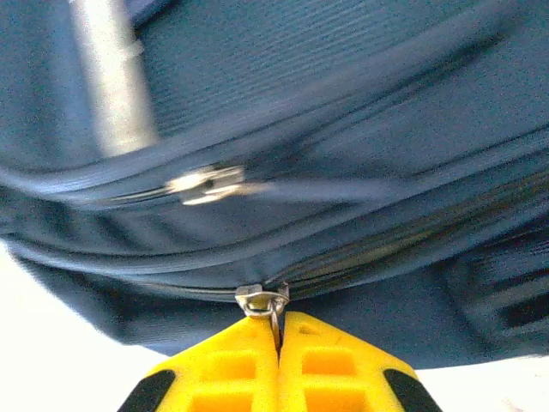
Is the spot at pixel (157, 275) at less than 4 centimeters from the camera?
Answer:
No
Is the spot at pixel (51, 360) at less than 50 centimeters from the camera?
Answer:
Yes
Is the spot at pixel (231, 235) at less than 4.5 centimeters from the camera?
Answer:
No
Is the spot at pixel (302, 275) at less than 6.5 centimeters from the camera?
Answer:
No
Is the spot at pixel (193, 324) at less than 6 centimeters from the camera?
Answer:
No
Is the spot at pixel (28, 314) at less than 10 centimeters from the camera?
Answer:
No
